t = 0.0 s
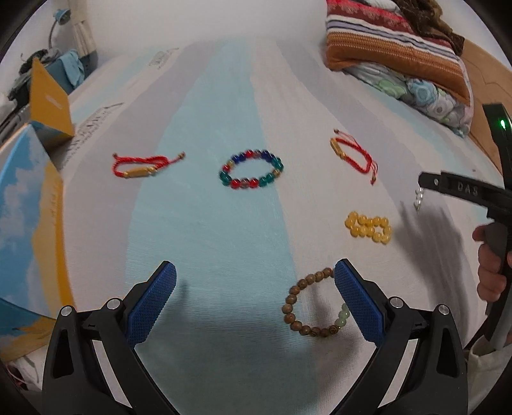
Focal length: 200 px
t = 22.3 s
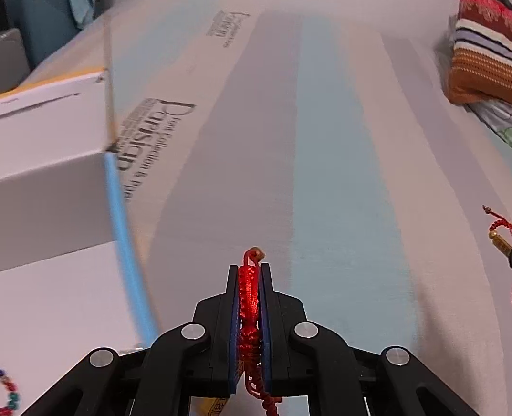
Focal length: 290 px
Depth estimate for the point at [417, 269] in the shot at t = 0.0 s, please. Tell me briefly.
Estimated at 15.6 centimeters.

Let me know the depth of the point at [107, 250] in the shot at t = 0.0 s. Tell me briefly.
Maybe 15.2 centimeters.

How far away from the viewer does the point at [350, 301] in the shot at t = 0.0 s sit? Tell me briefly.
It's 8.7 centimeters away.

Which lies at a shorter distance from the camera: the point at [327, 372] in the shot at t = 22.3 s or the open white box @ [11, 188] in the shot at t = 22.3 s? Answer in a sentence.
The point at [327, 372] in the shot at t = 22.3 s is in front.

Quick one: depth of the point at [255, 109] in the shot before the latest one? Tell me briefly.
It's about 31.7 centimeters away.

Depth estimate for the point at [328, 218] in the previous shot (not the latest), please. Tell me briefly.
18.7 centimeters, roughly.

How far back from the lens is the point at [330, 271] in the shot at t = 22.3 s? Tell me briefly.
It's about 30.7 centimeters away.

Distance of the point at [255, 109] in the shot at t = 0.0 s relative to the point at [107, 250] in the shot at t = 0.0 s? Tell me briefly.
Approximately 31.0 centimeters.

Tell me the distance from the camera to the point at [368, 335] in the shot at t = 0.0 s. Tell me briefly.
About 6.1 centimeters.

